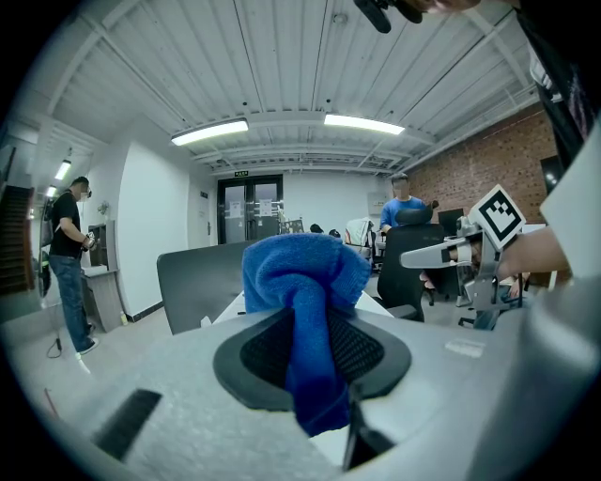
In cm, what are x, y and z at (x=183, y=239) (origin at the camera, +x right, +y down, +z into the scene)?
(-228.1, 1.5, 222.2)

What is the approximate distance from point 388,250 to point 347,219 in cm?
283.4

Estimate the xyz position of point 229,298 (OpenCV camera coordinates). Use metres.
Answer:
(-0.298, 0.240, 0.506)

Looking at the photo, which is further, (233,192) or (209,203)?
(233,192)

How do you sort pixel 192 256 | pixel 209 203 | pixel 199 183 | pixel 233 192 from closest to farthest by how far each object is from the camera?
pixel 192 256, pixel 199 183, pixel 209 203, pixel 233 192

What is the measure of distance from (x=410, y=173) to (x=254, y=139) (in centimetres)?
365.9

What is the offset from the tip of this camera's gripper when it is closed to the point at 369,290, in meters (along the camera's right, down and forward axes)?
(0.973, 0.738, 1.852)

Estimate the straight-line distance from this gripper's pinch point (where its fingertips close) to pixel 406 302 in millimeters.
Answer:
921

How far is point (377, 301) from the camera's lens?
39.37 inches

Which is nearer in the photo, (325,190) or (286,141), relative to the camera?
(286,141)

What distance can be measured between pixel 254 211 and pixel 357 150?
2.885m

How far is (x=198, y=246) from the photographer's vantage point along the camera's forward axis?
107.15 inches

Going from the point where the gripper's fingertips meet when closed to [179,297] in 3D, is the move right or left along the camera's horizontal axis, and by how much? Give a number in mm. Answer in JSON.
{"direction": "left", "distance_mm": 286}

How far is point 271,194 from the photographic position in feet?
12.083

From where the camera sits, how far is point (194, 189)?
2559 millimetres

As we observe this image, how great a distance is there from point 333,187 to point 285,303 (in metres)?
3.955

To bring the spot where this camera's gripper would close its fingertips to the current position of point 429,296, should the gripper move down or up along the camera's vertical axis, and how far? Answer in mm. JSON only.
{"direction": "down", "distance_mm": 826}

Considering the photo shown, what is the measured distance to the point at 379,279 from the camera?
1.045 metres

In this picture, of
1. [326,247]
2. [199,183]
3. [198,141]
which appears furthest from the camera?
[199,183]

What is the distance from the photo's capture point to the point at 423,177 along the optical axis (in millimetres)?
2492

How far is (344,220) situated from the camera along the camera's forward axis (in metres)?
3.722

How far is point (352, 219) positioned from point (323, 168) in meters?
1.537

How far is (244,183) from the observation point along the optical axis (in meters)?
3.631

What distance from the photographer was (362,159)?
3.100 metres

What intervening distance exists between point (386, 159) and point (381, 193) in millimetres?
994

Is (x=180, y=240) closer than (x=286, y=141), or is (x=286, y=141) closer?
(x=180, y=240)

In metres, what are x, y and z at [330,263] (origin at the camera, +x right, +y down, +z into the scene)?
(0.017, 0.016, 0.091)
